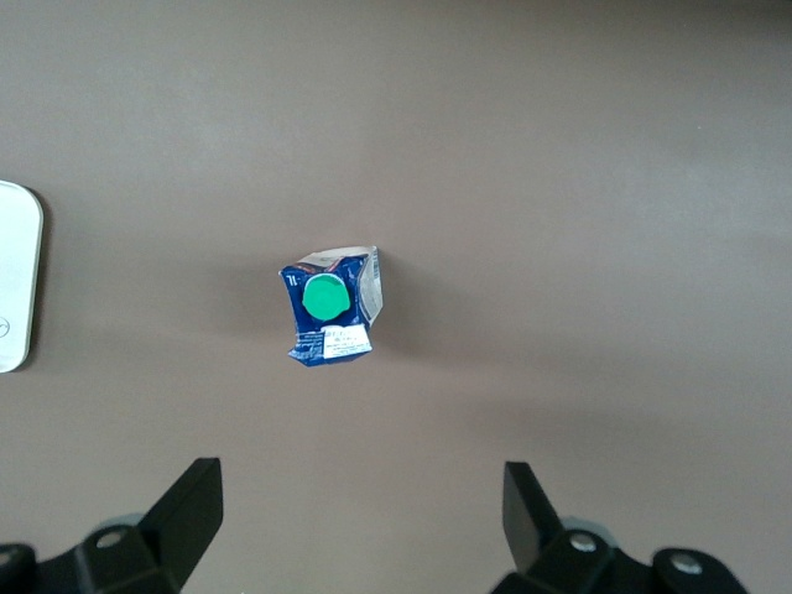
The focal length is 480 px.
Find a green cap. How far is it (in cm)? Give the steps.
Location: (326, 296)
Edge pixels: (316, 276), (334, 317)
Span in pixels = √((334 − 316)² + (317 − 276)²) = 45 px
Real span ≈ 3.2 cm
Distance = focal length × real span ÷ span in pixels = 480 × 3.2 ÷ 45 = 34.1 cm
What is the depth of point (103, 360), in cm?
56.3
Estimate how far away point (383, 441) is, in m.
0.577
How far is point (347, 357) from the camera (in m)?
0.356
